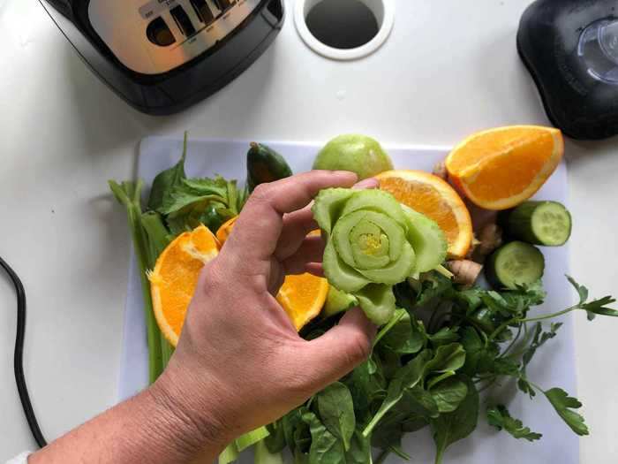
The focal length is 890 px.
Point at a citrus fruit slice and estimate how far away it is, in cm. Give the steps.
Pixel: (179, 277)
Edge pixels: (161, 330), (199, 225)
Size in the image = √((199 − 161)² + (330 − 225)²) = 112 px
Real size ≈ 10.1 cm
Distance = focal length × real size / size in the image = 890 × 10.1 / 112 = 80.3 cm
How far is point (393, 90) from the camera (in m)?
0.883
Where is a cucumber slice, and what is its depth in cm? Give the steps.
Pixel: (540, 223)
Edge pixels: (508, 221), (570, 225)
Size in the image = √((570 − 508)² + (225 − 221)²) = 62 px
Real size ≈ 5.8 cm
Distance = focal length × real size / size in the image = 890 × 5.8 / 62 = 83.3 cm
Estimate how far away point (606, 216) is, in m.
0.871
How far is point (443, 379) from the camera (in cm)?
80.0
